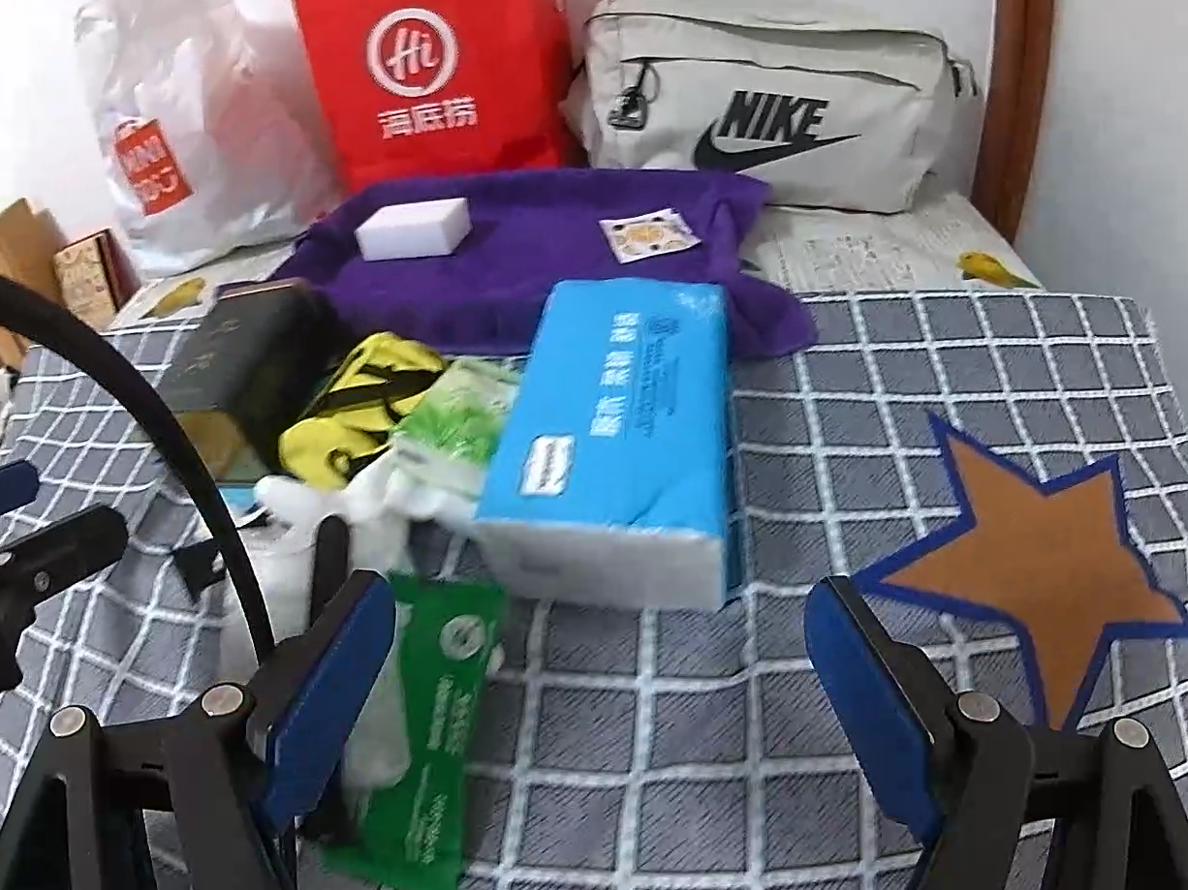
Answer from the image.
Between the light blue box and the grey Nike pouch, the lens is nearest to the light blue box.
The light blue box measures 3 in across.
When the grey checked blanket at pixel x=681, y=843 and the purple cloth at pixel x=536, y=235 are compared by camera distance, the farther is the purple cloth.
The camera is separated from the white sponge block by 17 in.
